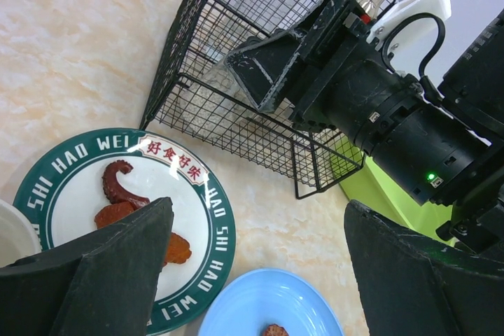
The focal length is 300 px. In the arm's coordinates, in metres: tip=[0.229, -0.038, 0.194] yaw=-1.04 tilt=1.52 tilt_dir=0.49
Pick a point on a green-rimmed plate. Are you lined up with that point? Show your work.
Green-rimmed plate: pixel (59, 199)
Spot straight below the gripper: (135, 290)
Error right in the picture ≈ -0.084 m
Error up in the picture ≈ 0.060 m
Picture right, in the arm's axes = (cos(yaw), sin(yaw)) = (cos(-1.04), sin(-1.04)) = (0.506, -0.862)
Picture up, in the arm's axes = (-sin(yaw), cos(yaw)) = (0.862, 0.506)
Move = error right × picture right + error up × picture up = -0.084 × (0.506, -0.862) + 0.060 × (0.862, 0.506) = (0.009, 0.103) m
Goal = tip + move = (0.229, -0.038) + (0.009, 0.103) = (0.238, 0.065) m
Distance to move = √(0.009² + 0.103²) = 0.103 m
Lined up (within 0.02 m)? 0.103 ≥ 0.02, so no
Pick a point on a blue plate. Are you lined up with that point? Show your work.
Blue plate: pixel (268, 297)
Spot straight below the gripper: (135, 290)
Error right in the picture ≈ 0.141 m
Error up in the picture ≈ 0.011 m, after correcting for the viewing angle (in raw pixels, the point is below the landing spot)
Picture right, in the arm's axes = (cos(yaw), sin(yaw)) = (cos(-1.04), sin(-1.04)) = (0.506, -0.862)
Picture up, in the arm's axes = (-sin(yaw), cos(yaw)) = (0.862, 0.506)
Move = error right × picture right + error up × picture up = 0.141 × (0.506, -0.862) + 0.011 × (0.862, 0.506) = (0.081, -0.116) m
Goal = tip + move = (0.229, -0.038) + (0.081, -0.116) = (0.310, -0.154) m
Distance to move = √(0.081² + (-0.116)²) = 0.141 m
Lined up (within 0.02 m)? 0.141 ≥ 0.02, so no
